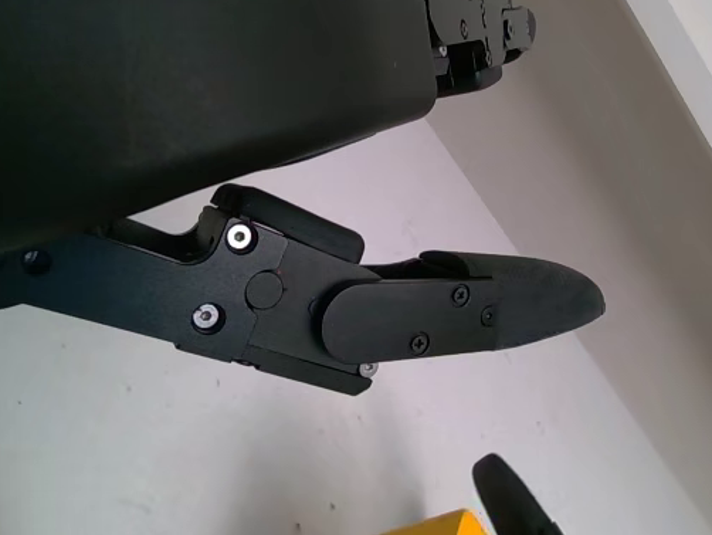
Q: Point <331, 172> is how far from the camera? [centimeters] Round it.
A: It's about 39 cm away.
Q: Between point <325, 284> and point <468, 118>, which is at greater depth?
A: It would be point <468, 118>.
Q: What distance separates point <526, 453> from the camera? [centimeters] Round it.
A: The depth is 41 cm.
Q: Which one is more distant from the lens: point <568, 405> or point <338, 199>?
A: Point <568, 405> is further away.
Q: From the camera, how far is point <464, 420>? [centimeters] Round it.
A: Looks like 37 cm.
